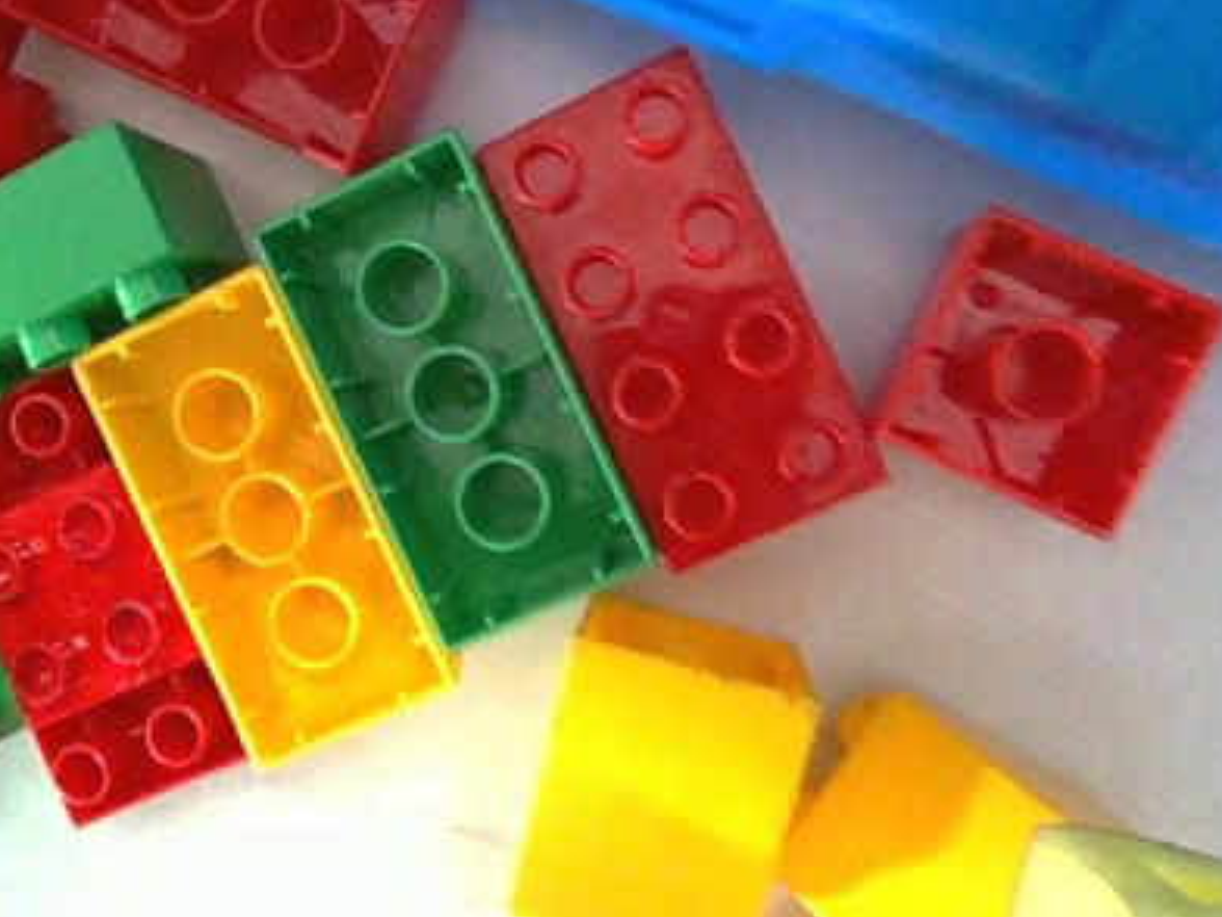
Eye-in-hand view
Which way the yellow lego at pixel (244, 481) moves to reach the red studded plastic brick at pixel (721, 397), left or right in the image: right.
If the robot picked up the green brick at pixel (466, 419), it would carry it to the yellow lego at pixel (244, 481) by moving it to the left in the frame.
